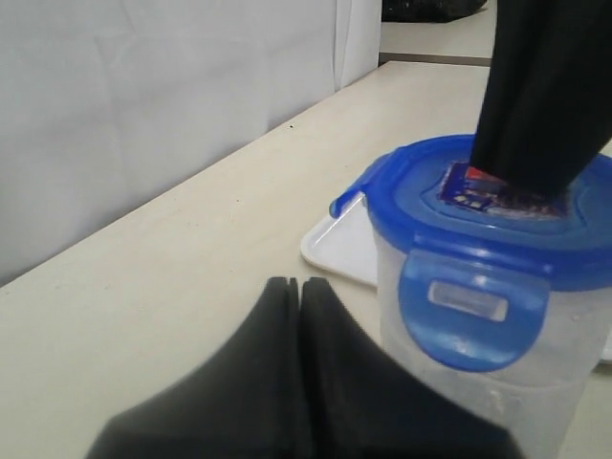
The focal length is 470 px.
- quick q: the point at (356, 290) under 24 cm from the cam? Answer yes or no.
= no
